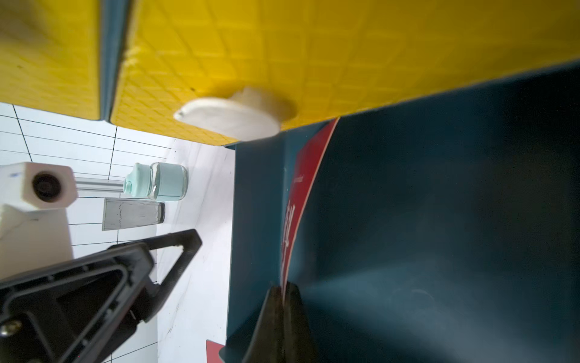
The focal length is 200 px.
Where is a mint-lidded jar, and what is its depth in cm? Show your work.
Pixel: (158, 182)
Opposite edges: (153, 199), (158, 162)
Apparent size = √((158 - 153)² + (199 - 162)²) = 37 px
Real size ≈ 7.6 cm
Depth = focal length × real size / apparent size = 200 × 7.6 / 37 = 41.1 cm
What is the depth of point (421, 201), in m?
0.123
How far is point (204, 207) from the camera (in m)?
0.385
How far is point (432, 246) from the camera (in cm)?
11.8
